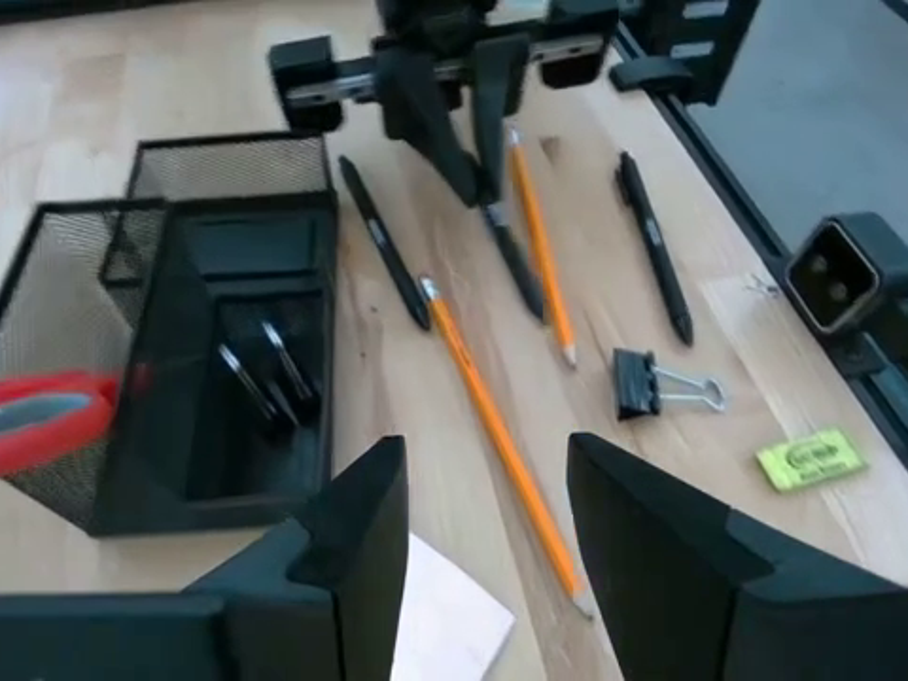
Q: Moving forward 10 cm along where it's aimed, does the hand stay short of the black pen near (630, 182)? Yes or no?
A: Yes
Q: My camera shows the black pen near (630, 182); should I move up or down in this frame to point straight at it?
A: Up
Q: Give the straight-line distance between the black binder clip near (638, 394) and the tool tip. Give it in centimetres.
A: 19.5 cm
Q: The pencil near (487, 409) left of the gripper? Yes or no?
A: No
Q: Looking at this frame, should the TCP go left to align with the black pen near (630, 182)? Yes or no?
A: No
